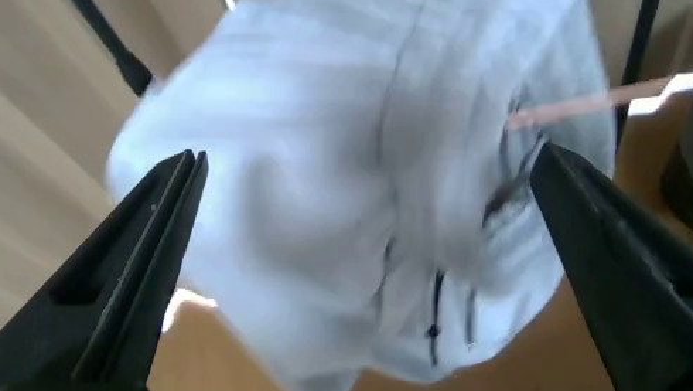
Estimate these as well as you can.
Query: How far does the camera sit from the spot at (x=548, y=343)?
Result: 104.0cm
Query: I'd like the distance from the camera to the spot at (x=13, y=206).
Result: 88.7cm
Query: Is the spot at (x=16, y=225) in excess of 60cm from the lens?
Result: Yes
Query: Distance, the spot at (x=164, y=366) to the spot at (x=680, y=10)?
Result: 154.3cm
